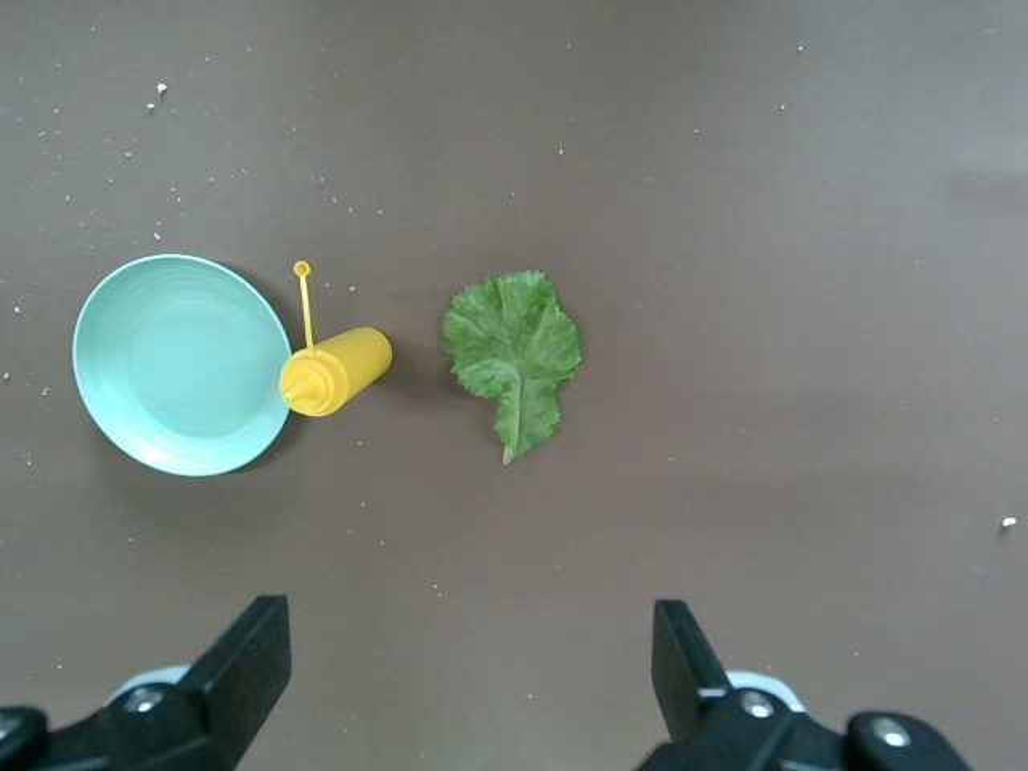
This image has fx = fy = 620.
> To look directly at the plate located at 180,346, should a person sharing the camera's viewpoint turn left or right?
left
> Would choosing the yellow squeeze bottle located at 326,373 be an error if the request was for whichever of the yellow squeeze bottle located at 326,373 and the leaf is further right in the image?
yes
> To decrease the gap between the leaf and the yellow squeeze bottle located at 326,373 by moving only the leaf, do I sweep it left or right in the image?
left
